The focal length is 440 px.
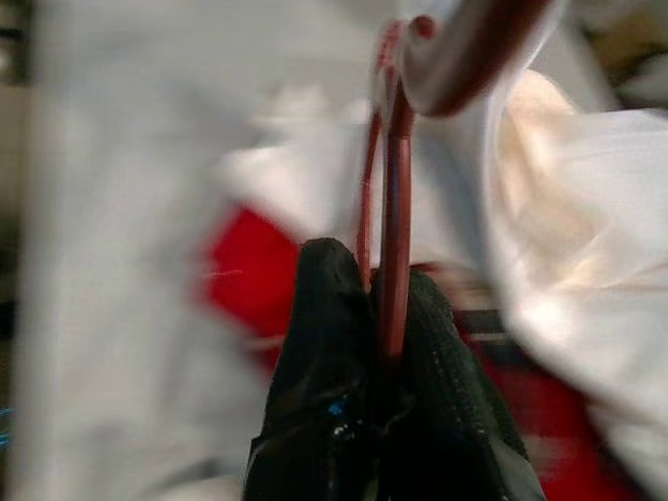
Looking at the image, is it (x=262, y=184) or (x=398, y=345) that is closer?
(x=398, y=345)

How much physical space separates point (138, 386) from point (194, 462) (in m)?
0.040

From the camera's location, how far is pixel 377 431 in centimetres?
5.9

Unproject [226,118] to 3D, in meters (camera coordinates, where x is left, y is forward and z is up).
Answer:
(0.067, 0.267, 0.082)

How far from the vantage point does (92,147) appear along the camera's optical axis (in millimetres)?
220

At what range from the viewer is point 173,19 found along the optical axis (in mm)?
279

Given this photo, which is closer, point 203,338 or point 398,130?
point 398,130

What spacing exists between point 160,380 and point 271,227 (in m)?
0.086

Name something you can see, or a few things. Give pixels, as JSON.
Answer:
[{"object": "dark red hanger", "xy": [397, 198]}]

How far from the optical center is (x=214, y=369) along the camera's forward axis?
0.203 m

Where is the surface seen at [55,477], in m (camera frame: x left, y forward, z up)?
(0.104, 0.160, -0.085)

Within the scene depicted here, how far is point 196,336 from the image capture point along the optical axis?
20.5 centimetres

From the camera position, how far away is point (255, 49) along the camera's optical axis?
30.4 centimetres

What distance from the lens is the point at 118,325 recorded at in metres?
0.191

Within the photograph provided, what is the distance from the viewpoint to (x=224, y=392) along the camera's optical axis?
20.1 cm

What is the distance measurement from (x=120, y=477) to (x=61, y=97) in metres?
0.187

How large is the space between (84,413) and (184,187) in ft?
0.389
